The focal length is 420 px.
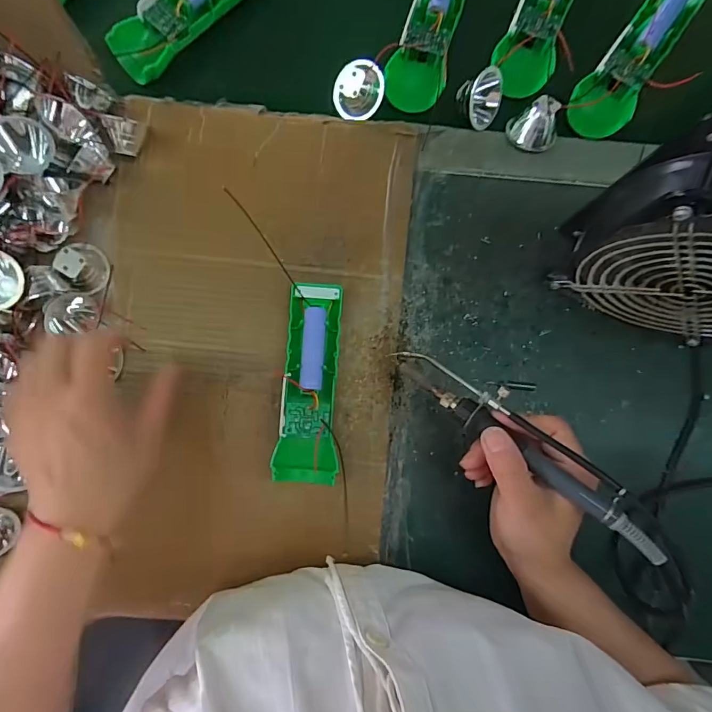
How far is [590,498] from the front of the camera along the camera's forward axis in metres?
0.271

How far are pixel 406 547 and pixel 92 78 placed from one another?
1.490ft

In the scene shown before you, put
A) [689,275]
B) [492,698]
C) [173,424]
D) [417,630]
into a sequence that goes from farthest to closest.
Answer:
1. [173,424]
2. [689,275]
3. [417,630]
4. [492,698]

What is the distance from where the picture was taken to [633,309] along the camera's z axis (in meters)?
0.354

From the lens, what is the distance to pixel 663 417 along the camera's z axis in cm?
36.9

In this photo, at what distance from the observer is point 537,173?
381 mm

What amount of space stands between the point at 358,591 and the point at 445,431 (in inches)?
5.99

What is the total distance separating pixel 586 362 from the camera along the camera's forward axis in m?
0.380

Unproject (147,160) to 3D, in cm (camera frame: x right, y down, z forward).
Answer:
(-17.7, -16.3, 35.5)

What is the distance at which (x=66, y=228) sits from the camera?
0.327 meters

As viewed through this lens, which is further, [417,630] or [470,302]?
[470,302]

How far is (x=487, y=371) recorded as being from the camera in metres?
0.374

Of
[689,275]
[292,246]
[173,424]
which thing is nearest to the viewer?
[689,275]

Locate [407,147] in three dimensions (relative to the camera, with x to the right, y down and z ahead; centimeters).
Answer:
(3.9, -17.0, 37.6)

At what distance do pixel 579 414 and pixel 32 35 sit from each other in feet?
1.644

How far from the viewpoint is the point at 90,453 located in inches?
8.40

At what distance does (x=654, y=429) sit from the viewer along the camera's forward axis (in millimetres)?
370

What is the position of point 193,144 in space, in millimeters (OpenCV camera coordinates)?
(-140, -177, 362)

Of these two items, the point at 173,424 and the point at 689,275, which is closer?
the point at 689,275

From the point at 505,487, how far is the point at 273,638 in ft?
0.563

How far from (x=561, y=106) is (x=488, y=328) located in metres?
0.175

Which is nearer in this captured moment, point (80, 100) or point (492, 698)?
point (492, 698)

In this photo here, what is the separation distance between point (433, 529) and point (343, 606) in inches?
5.24
